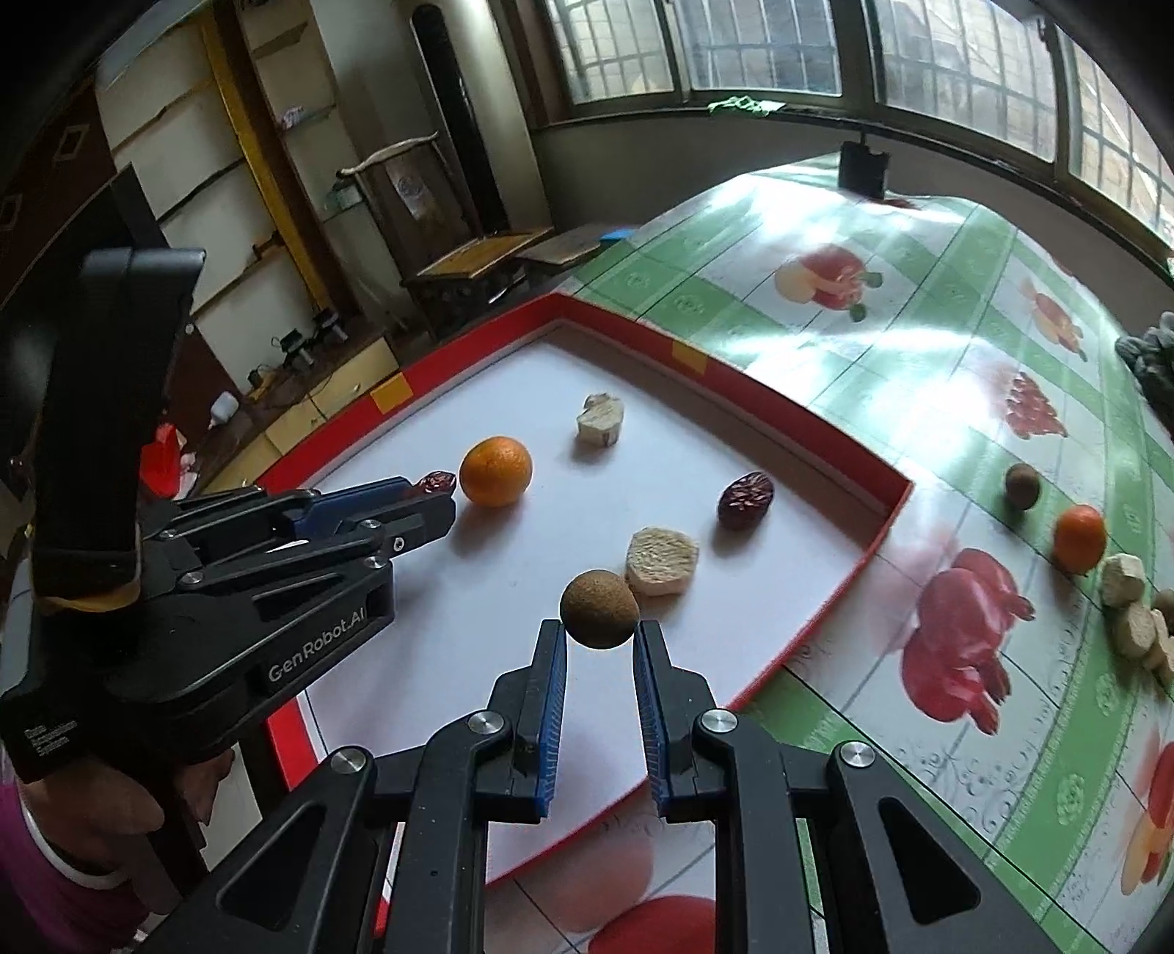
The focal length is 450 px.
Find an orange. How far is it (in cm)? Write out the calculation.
Pixel: (499, 468)
Endpoints: (459, 471), (532, 471)
Apparent size = 532 - 459 = 73 px
Actual size ≈ 3.3 cm
Distance = focal length * actual size / apparent size = 450 * 3.3 / 73 = 20.3 cm
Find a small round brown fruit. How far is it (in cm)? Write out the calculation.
Pixel: (596, 607)
Endpoints: (580, 574), (616, 645)
Apparent size = sqrt((616 - 580)^2 + (645 - 574)^2) = 80 px
Actual size ≈ 2.2 cm
Distance = focal length * actual size / apparent size = 450 * 2.2 / 80 = 12.4 cm
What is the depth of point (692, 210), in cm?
34.0
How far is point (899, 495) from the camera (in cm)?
16.2
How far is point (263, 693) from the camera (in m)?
0.072
